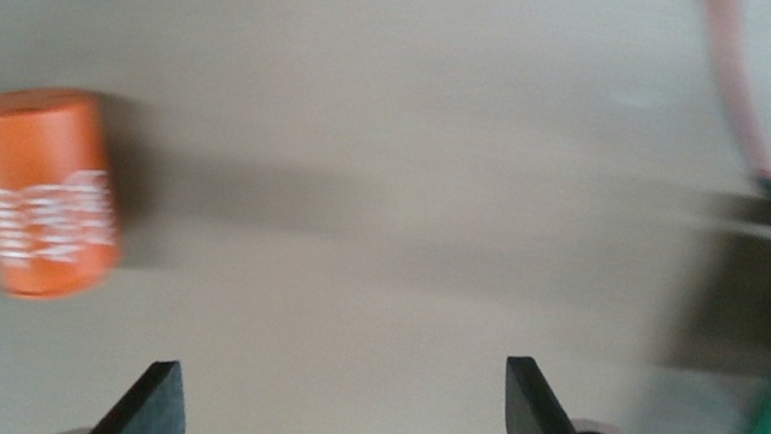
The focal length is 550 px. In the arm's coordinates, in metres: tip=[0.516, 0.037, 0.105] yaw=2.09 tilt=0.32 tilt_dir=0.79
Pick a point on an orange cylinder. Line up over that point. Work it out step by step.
Orange cylinder: pixel (30, 144)
Where the gripper would land: (340, 201)
Error right in the image ≈ -0.116 m
Error up in the image ≈ 0.050 m
Image right, in the arm's axes = (cos(yaw), sin(yaw)) = (cos(2.09), sin(2.09)) = (-0.496, 0.868)
Image up, in the arm's axes = (-sin(yaw), cos(yaw)) = (-0.868, -0.496)
Move = error right * image right + error up * image up = -0.116 * (-0.496, 0.868) + 0.050 * (-0.868, -0.496) = (0.014, -0.125) m
New position = tip + move = (0.516, 0.037) + (0.014, -0.125) = (0.530, -0.088) m
Length of the move = sqrt(0.014^2 + (-0.125)^2) = 0.126 m
Lined up before the move (within 0.02 m)? 0.126 >= 0.02, so no
